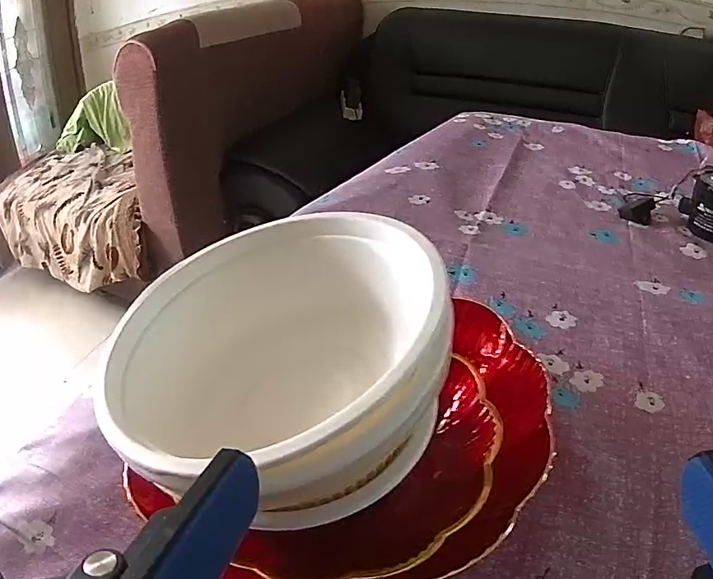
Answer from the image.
Q: What depth would a depth sensor at the camera report for the surface at (231,348)?
A: 9.7 inches from the camera.
Q: How much distance separates the camera from the surface at (238,331)?
A: 9.8 inches from the camera.
Q: Checking: how far is the surface at (104,218) from my camera right now?
A: That's 59.6 inches.
Q: Depth estimate for the surface at (242,223), please.
A: It's 58.3 inches away.
Q: Which is farther from the spot the photo was taken from, the surface at (318,158) or the surface at (109,391)?
A: It would be the surface at (318,158).
